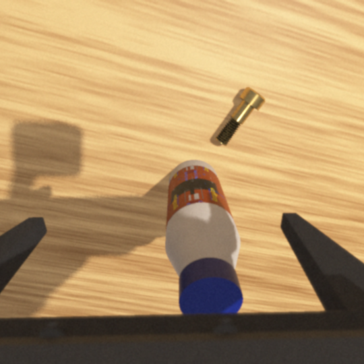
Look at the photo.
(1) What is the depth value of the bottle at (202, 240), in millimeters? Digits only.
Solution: 137
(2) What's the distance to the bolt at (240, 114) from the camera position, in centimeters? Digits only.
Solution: 20.3
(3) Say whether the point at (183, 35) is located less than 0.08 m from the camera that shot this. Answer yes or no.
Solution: no
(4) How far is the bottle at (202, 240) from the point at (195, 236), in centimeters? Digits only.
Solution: 0.5
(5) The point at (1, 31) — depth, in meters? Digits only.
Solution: 0.191
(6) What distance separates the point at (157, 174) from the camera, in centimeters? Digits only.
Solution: 23.9
